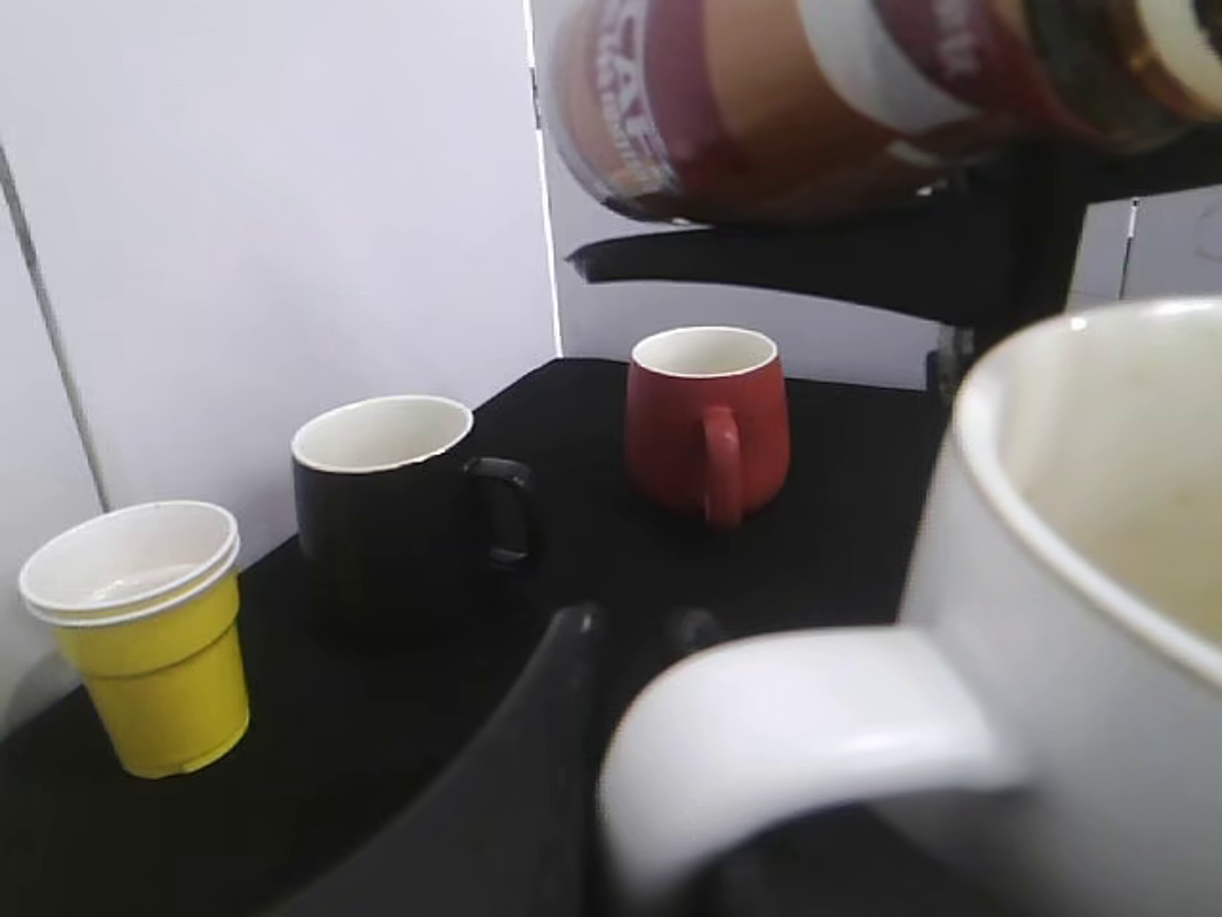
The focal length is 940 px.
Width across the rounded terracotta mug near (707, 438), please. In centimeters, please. It measures about 8.6 cm.
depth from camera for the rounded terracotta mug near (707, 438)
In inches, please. Its depth is about 18.1 in.
